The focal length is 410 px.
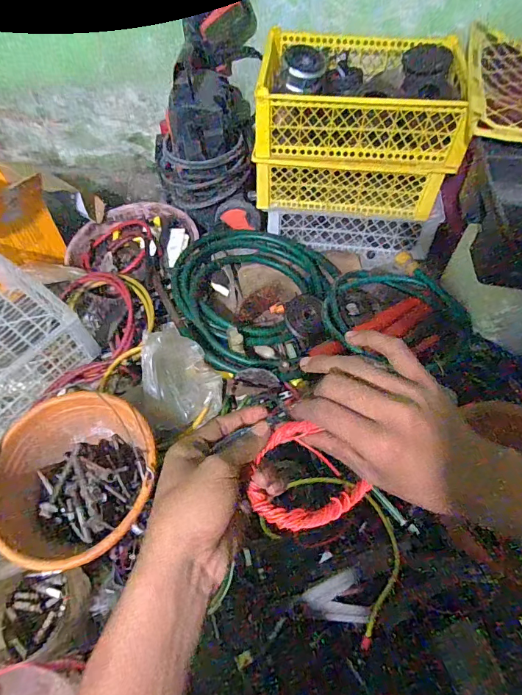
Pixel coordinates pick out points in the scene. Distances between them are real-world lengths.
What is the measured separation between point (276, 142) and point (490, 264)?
0.481 m

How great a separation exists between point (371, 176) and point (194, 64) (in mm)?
444

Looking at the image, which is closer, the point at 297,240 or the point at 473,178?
the point at 473,178

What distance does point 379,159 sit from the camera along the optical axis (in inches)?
33.37

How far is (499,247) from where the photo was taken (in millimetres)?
735

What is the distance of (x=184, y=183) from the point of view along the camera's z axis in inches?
38.15

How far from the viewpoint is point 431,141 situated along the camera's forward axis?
2.622 ft

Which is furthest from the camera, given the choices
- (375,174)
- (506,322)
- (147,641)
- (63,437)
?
(375,174)

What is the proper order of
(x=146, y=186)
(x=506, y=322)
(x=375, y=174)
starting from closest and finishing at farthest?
(x=506, y=322) → (x=375, y=174) → (x=146, y=186)

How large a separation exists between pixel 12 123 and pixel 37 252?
0.527 metres

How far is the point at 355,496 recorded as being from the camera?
1.030 ft

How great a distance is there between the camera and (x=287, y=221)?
40.33 inches

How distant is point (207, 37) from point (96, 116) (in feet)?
1.376

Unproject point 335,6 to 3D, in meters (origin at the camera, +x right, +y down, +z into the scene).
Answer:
(0.163, -0.745, 0.892)

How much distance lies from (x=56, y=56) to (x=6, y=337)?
746 millimetres

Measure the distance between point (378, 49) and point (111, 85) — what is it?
683 millimetres

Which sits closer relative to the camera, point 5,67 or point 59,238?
point 59,238

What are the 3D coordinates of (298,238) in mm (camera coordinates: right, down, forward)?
(97, -284, 1062)

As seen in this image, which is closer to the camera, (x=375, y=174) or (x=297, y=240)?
(x=375, y=174)

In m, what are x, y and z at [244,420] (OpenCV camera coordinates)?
(-0.014, 0.062, 0.345)

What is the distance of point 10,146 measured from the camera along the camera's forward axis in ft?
3.973

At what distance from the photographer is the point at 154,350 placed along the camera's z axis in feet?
2.334

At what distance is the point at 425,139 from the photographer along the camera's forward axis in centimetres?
79.9
